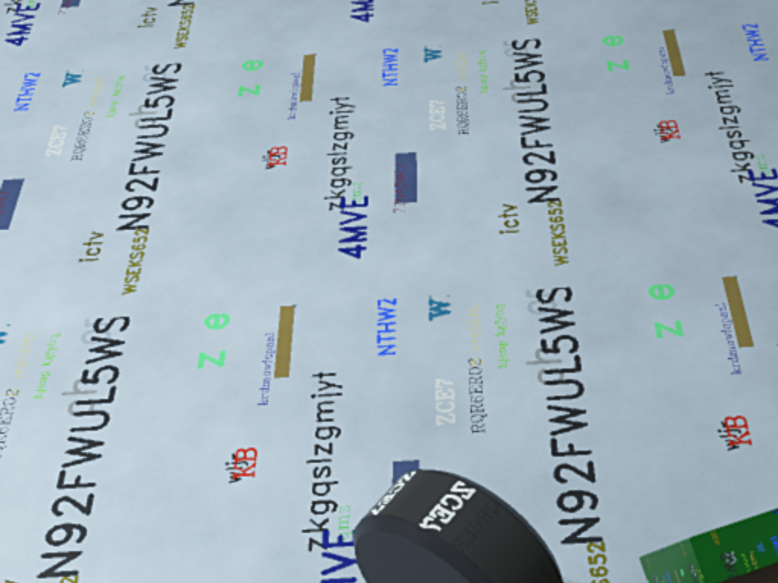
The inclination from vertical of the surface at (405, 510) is 69 degrees.
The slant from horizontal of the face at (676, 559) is 90 degrees.
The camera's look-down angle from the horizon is 43 degrees.
